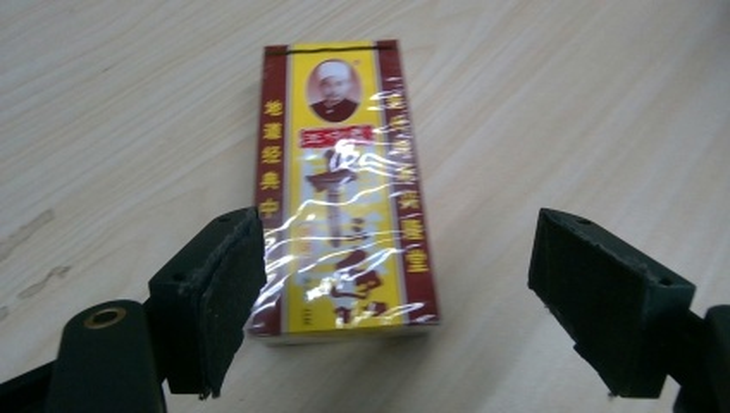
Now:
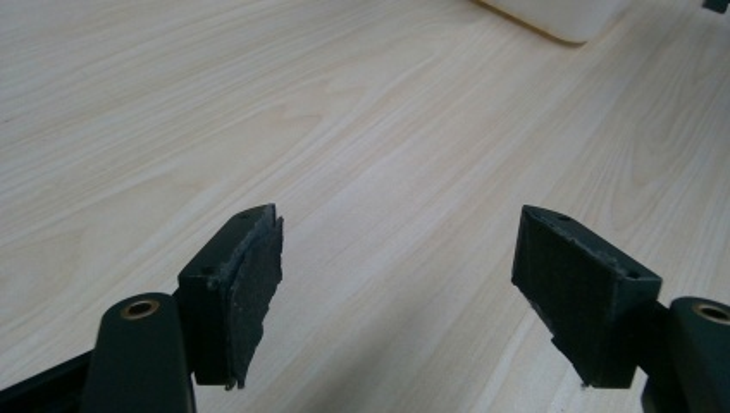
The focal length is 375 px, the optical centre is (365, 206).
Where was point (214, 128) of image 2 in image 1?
hidden
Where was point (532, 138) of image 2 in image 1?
[693, 60]
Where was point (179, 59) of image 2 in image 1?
out of view
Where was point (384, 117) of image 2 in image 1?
[507, 44]
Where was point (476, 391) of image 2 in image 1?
hidden
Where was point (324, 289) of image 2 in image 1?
[467, 250]
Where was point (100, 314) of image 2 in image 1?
hidden
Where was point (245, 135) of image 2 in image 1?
hidden
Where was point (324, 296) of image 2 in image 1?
[468, 258]
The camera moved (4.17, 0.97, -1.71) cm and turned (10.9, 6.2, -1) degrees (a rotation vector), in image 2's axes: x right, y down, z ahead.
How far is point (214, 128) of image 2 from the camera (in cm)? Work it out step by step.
Same point in image 1: hidden, so can't triangulate
Estimated depth ≈ 21.2 cm
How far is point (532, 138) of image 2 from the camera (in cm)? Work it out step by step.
Same point in image 1: (693, 60)
Lens distortion: small
Without the rotation = (693, 60) rotated by (-10.9, -6.2, 1) degrees = (616, 150)
Disparity in x = 616 - 532 = 84 px
Pixels from centre = 616 - 365 = 251 px
Depth = (focal length * move right - pixels from centre * move ahead) / disparity = (375 * 4.17 - 251 * (-1.71)) / 84 = (1563.75 - (-429.21)) / 84 = 1992.96 / 84 = 23.7 cm
